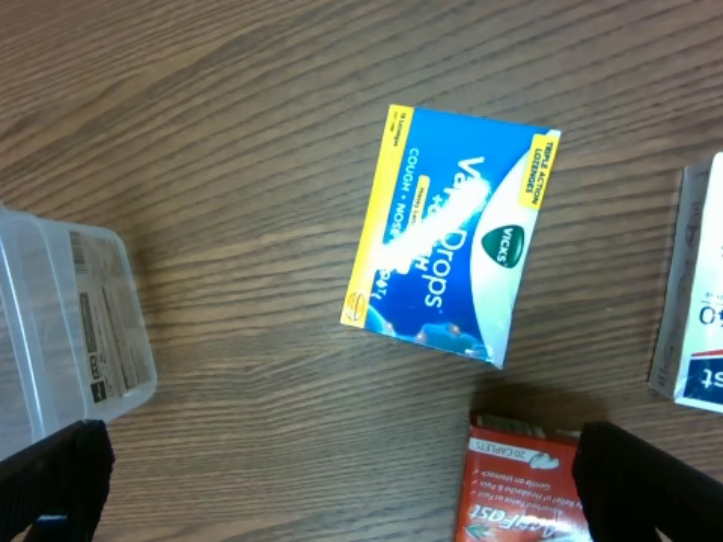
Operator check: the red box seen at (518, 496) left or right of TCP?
Right.

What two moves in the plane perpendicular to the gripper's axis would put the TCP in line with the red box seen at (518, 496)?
Right by 3.3 inches / down by 4.6 inches.

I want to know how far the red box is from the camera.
8.8 inches.

